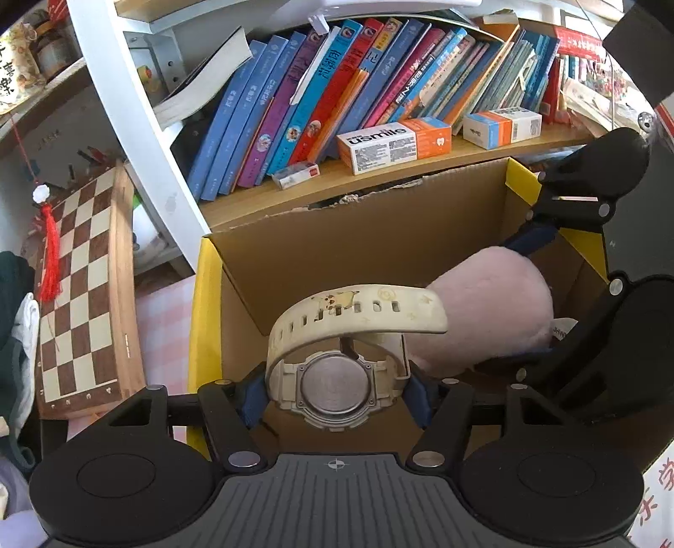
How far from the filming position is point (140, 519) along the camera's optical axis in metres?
0.036

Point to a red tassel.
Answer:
[48, 257]

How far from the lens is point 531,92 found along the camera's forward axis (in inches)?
15.33

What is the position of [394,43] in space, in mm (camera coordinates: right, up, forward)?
(74, 319, 308)

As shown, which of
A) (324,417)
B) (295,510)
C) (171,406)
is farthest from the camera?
(324,417)

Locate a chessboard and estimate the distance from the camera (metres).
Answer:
(80,290), 0.238 metres

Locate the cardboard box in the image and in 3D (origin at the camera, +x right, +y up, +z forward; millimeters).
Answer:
(362,235), at (17, 39, 221)

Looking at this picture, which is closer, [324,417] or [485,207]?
[324,417]

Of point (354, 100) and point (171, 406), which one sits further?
point (354, 100)

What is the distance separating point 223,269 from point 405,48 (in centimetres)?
36.1

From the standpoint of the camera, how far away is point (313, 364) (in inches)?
4.96

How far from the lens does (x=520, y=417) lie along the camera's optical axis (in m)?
0.069

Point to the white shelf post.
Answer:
(139, 126)

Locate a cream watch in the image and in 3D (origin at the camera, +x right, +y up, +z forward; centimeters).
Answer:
[337, 358], at (0.0, -2.7, 12.5)

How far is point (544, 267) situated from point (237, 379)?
22.3cm

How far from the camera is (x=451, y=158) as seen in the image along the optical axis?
0.373 metres

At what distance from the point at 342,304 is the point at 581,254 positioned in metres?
0.164

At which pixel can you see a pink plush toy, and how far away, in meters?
(488,312), 0.154 meters

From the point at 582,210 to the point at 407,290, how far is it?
0.338 ft

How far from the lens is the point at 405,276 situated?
0.849ft

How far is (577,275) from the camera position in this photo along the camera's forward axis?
0.539ft

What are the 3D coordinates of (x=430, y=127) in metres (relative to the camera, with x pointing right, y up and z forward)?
(0.122, 0.215, 0.360)

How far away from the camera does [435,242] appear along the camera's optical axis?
0.778 ft
